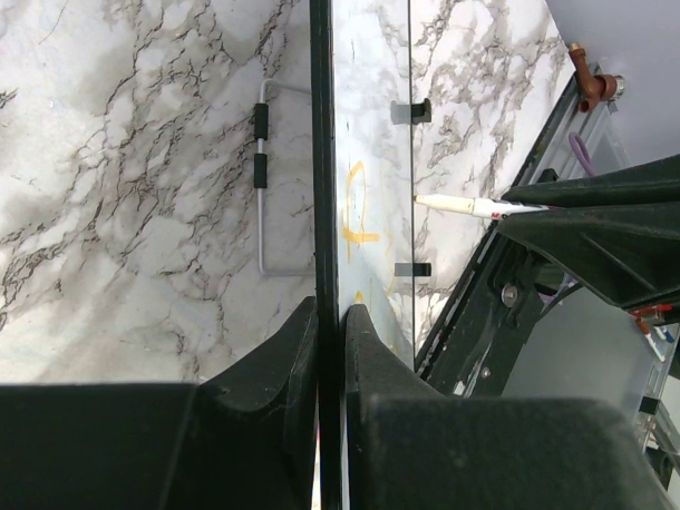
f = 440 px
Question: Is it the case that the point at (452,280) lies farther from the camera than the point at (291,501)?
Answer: yes

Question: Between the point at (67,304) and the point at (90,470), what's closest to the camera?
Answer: That's the point at (90,470).

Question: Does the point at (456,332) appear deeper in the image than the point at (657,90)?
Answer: no

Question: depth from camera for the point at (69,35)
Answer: 26.9cm.

